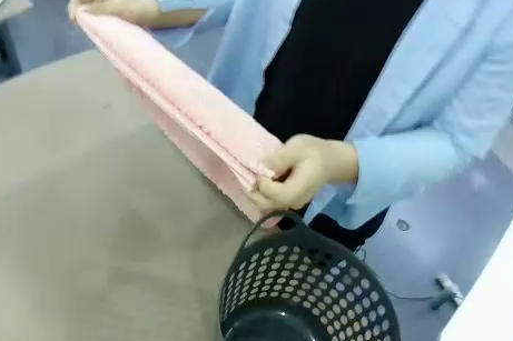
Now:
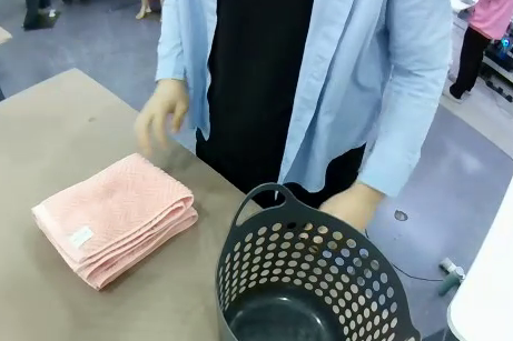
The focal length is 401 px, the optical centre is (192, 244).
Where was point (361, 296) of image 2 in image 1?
[356, 322]
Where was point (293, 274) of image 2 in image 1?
[292, 292]
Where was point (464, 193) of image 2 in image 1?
[469, 210]
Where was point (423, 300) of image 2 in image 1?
[414, 313]
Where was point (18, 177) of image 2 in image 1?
[28, 160]
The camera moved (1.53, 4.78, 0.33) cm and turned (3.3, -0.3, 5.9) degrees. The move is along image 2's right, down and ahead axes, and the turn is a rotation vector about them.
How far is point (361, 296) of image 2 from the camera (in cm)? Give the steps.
Match in image 1: (356, 322)
Lens distortion: too large to triangulate
Estimated depth ≈ 54.4 cm
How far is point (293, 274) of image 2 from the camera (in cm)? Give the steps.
Match in image 1: (292, 292)
Lens distortion: small
With the camera's turn undone = (292, 292) rotated by (-3.3, 0.3, -5.9) degrees = (301, 305)
Parallax in y = 305 - 274 = 31 px
Pixels from centre = 305 - 244 = 61 px
Depth = (focal length · move down - pixels from centre · move ahead) / parallax = (401 · 4.78 - 61 · 0.33) / 31 = (1916.78 - 20.13) / 31 = 1896.65 / 31 = 61.2 cm
